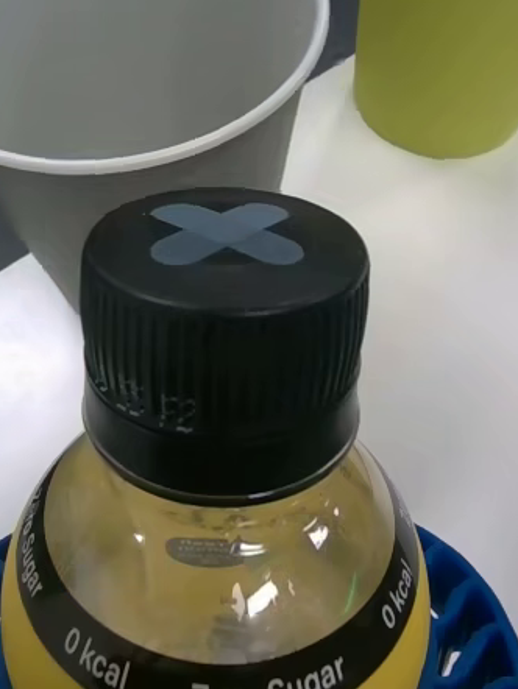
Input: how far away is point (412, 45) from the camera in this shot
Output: Its depth is about 0.448 metres.
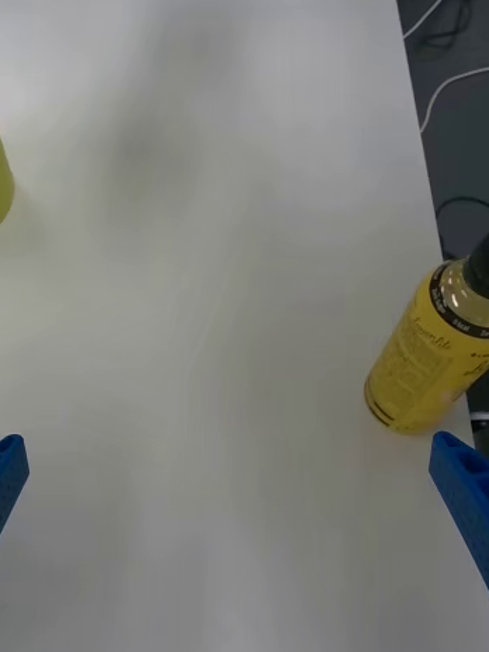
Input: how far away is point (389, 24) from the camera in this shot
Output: Its depth is about 0.717 metres.
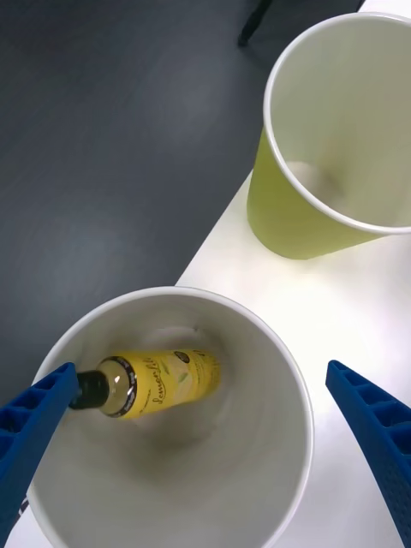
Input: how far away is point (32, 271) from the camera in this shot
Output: Its depth is about 1.159 metres.
